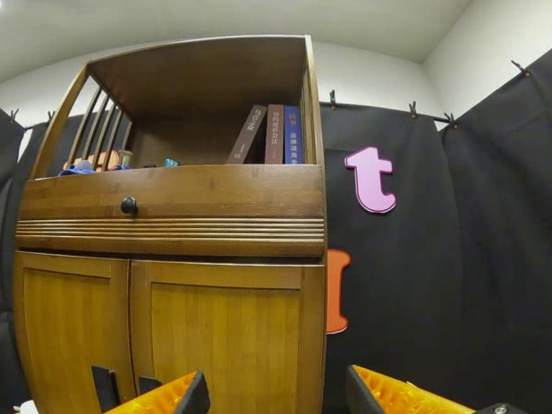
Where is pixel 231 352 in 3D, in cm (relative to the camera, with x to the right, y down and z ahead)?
(-6.0, 21.9, 33.2)

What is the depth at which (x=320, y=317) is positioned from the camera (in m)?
0.34

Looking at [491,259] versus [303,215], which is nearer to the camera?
[303,215]

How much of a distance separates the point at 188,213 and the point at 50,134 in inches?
16.69

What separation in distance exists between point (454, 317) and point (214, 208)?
96.5 centimetres

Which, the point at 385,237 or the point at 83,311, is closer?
the point at 83,311

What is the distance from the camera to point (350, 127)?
3.553ft

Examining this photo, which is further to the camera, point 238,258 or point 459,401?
point 459,401

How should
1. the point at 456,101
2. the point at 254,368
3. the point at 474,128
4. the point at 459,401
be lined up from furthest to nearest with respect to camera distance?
the point at 456,101
the point at 474,128
the point at 459,401
the point at 254,368

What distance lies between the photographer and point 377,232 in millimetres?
929

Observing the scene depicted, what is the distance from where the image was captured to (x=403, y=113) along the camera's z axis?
3.724 ft

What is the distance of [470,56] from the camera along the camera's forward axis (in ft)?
4.53

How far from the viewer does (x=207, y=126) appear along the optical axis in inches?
33.12

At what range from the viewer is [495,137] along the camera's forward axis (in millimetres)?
811

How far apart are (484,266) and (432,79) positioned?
1844 millimetres

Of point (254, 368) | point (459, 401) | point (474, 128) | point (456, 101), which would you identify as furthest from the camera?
point (456, 101)

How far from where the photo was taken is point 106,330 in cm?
32.7

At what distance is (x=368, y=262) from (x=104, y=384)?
0.84 metres

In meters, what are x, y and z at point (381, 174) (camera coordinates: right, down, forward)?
(0.389, -0.142, 1.004)

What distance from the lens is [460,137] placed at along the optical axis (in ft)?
3.36

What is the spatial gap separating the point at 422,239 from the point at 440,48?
6.467ft

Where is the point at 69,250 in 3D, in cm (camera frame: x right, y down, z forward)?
(-32.9, 6.9, 36.3)

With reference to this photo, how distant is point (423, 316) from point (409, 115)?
37.43 inches
